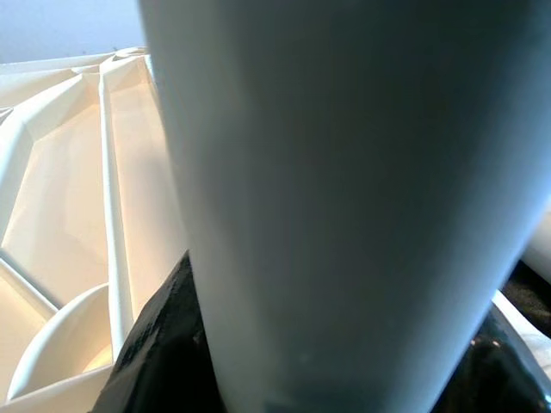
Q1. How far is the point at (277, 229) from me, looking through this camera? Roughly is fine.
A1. 5cm.

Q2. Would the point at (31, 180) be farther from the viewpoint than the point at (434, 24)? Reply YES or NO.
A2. YES.

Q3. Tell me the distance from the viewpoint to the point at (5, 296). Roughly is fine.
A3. 14cm.

